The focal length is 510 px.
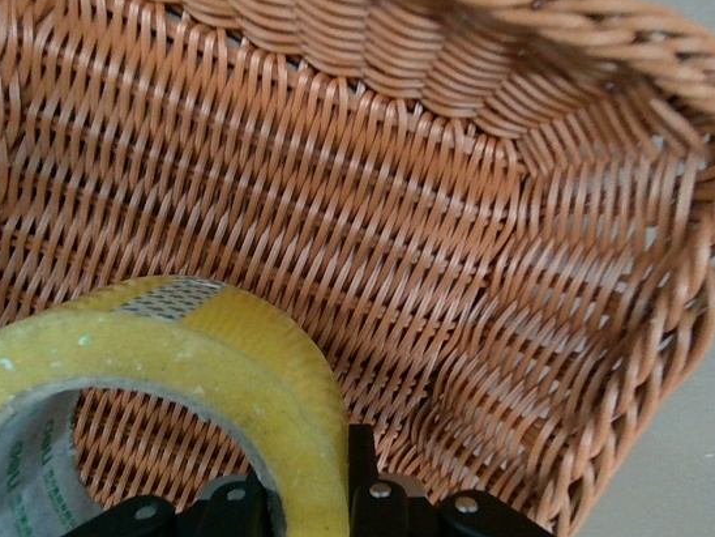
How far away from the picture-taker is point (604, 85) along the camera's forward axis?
5.11 inches

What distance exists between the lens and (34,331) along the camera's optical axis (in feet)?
0.35

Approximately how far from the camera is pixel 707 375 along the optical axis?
192 mm

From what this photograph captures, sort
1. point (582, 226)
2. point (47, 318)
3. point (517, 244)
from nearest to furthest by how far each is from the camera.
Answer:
point (47, 318)
point (582, 226)
point (517, 244)

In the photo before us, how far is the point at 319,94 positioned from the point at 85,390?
5.80 inches

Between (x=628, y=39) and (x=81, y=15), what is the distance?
6.47 inches

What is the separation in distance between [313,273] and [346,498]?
3.36 inches

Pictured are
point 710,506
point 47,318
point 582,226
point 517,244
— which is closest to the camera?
point 47,318

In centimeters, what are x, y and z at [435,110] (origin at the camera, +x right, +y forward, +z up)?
(2.5, 16.5, 5.2)

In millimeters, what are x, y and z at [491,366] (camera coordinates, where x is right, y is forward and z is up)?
(45, 169, -33)

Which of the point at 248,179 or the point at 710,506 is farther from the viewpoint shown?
the point at 710,506

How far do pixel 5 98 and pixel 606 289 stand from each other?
200 mm

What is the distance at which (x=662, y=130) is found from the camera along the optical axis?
124mm

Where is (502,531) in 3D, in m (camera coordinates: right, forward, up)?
(0.029, 0.101, -0.053)

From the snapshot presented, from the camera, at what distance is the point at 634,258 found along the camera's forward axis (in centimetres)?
13.3

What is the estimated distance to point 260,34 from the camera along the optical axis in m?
0.16

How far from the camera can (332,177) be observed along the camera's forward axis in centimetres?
17.5

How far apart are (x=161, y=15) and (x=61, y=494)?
15.6 centimetres

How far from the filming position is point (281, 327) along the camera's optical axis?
0.455 ft

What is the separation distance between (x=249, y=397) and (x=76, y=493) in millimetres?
94

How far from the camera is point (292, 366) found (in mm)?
125

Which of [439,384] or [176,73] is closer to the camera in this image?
[176,73]
